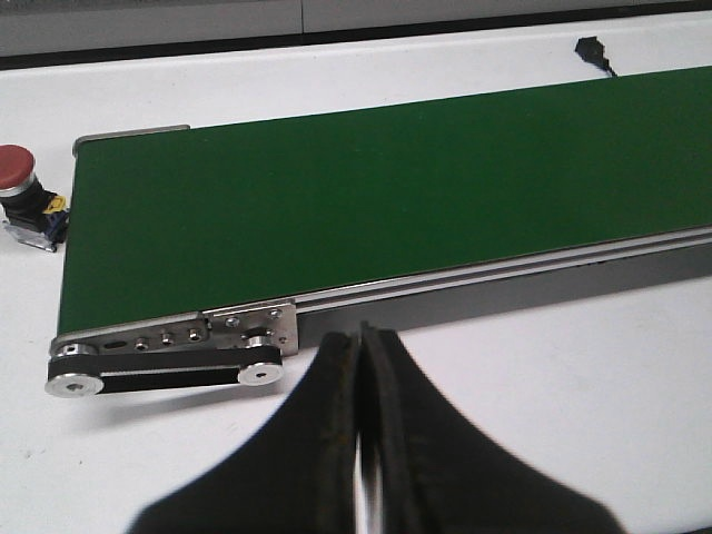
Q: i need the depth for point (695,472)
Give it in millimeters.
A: 329 mm
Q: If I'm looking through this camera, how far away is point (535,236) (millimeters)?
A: 343 mm
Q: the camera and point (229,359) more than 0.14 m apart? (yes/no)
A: yes
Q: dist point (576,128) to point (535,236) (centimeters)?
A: 11.1 cm
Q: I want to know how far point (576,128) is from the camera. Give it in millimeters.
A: 402 mm
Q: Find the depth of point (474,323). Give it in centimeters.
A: 38.3 cm
